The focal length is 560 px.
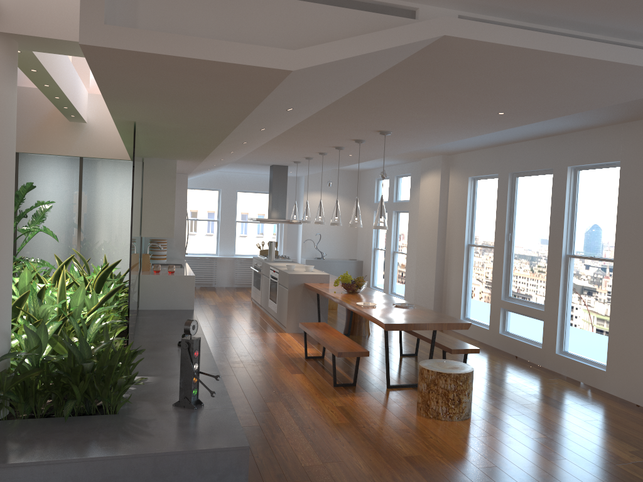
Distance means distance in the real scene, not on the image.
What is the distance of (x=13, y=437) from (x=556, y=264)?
5.57 metres

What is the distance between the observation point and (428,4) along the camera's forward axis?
9.08 ft

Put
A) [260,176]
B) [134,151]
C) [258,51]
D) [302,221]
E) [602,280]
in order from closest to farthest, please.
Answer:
[258,51] < [134,151] < [602,280] < [302,221] < [260,176]

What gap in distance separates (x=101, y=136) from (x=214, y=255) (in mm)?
5380

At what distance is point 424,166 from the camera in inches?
367

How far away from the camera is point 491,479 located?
11.7 ft

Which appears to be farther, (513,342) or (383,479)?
(513,342)

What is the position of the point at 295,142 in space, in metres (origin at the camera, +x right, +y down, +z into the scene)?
(-0.32, -1.20, 6.73)

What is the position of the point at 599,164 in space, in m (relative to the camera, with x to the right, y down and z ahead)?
(2.94, -0.81, 5.88)

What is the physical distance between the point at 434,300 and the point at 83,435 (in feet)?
21.7

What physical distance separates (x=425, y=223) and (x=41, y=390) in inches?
273

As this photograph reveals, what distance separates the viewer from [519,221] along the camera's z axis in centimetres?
718

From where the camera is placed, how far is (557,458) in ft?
12.9

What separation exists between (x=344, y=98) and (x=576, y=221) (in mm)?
3528

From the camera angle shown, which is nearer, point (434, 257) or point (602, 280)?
point (602, 280)

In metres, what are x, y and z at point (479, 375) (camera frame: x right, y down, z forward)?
(1.71, 1.46, 6.03)

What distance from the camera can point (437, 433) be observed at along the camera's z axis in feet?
14.1

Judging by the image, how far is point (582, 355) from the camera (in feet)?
19.9

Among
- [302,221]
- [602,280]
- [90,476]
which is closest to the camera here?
[90,476]

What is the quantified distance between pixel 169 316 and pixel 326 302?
2.28 metres

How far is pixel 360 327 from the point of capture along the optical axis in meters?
7.80

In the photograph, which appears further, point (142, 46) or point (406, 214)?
point (406, 214)

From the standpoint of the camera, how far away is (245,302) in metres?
10.3
